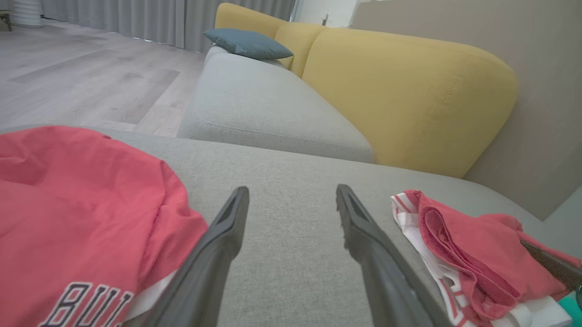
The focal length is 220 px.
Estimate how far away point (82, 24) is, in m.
2.636
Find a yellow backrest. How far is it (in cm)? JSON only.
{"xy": [423, 91], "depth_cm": 59.9}
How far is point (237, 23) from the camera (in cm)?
235.4
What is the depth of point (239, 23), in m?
2.356
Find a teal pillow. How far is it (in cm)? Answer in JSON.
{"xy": [247, 43], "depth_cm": 142.9}
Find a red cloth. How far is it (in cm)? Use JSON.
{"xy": [506, 279], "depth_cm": 18.1}
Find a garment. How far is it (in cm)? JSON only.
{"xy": [102, 227], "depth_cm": 15.3}
